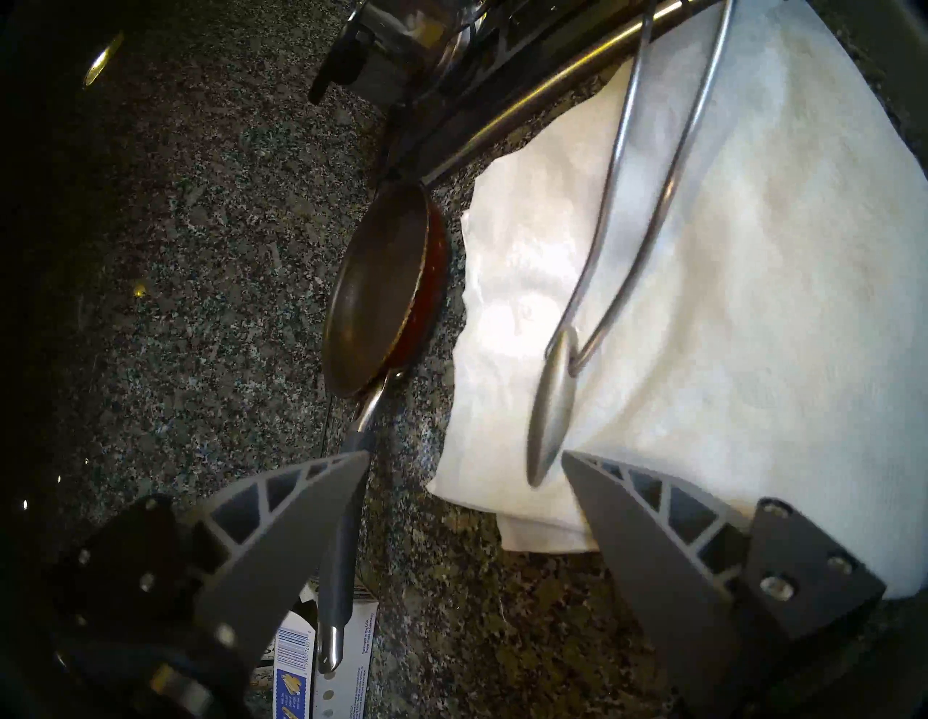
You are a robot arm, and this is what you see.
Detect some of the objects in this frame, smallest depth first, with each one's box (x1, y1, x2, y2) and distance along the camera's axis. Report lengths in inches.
metal tongs: [527, 0, 735, 487], 4.7 in
white blue cardboard box: [252, 584, 378, 719], 8.2 in
small red frying pan: [317, 182, 448, 673], 13.7 in

